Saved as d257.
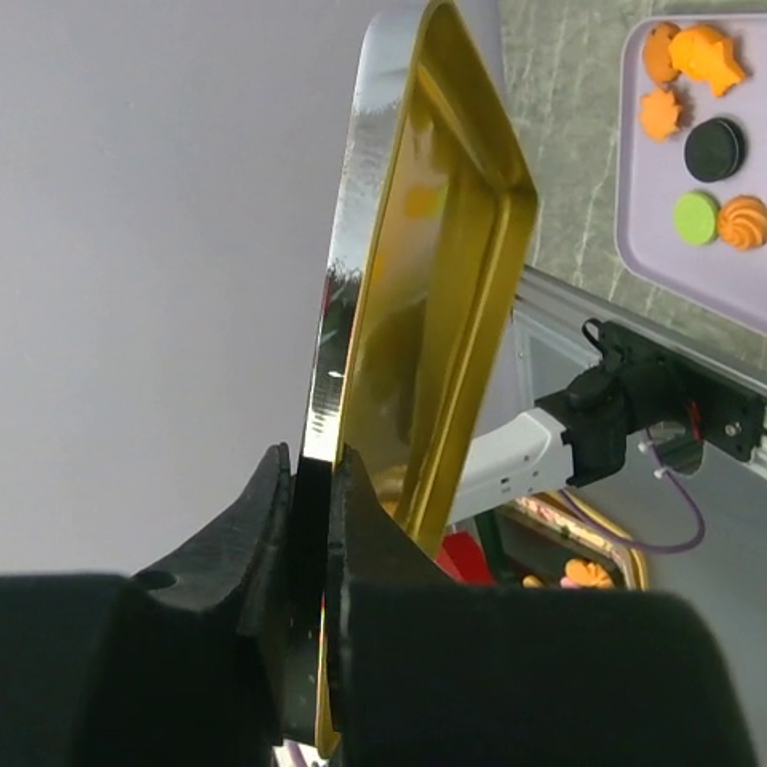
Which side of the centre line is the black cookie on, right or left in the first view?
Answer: right
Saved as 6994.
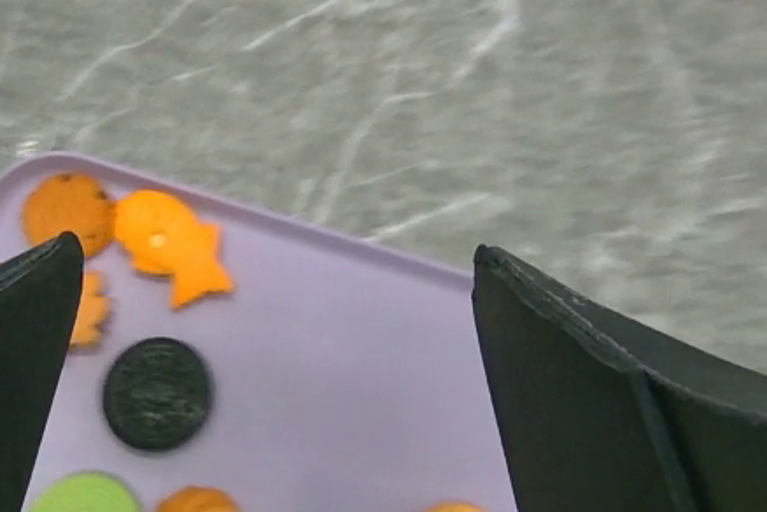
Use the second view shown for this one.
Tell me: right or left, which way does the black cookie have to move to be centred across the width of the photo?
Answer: right
